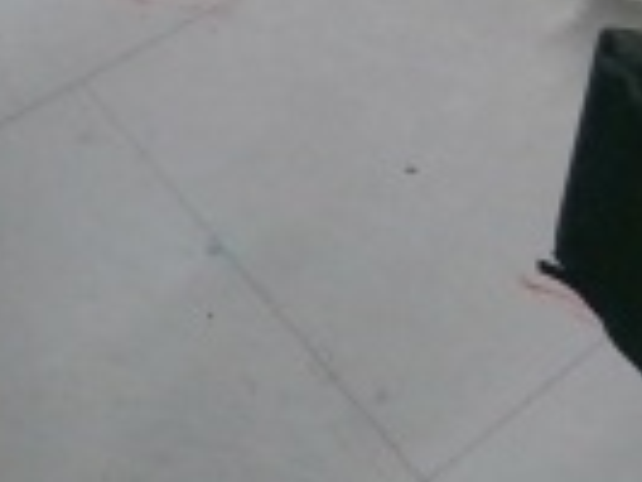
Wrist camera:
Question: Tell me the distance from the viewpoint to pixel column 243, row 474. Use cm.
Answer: roughly 16.1 centimetres

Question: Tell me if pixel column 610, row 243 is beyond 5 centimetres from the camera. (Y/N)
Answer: Y

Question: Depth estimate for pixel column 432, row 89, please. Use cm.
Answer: roughly 20.5 centimetres

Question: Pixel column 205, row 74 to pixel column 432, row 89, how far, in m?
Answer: roughly 0.043 metres

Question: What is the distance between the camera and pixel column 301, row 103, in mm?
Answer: roughly 198 millimetres

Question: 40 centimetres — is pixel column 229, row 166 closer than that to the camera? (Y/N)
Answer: Y

